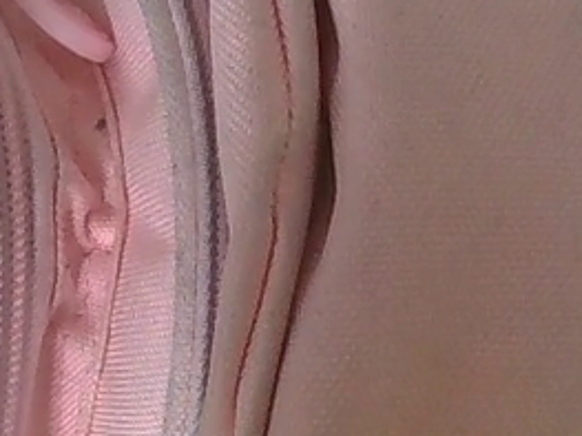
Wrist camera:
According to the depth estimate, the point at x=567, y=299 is 0.103m from the camera.
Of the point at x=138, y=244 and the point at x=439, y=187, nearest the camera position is the point at x=439, y=187.
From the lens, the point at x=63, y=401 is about 0.132m away.
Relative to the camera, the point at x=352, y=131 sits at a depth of 0.095m.
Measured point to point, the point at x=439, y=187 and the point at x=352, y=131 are 0.012m apart.
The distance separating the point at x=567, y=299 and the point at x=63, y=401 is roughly 0.076m.
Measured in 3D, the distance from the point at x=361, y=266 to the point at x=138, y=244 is 0.046m.
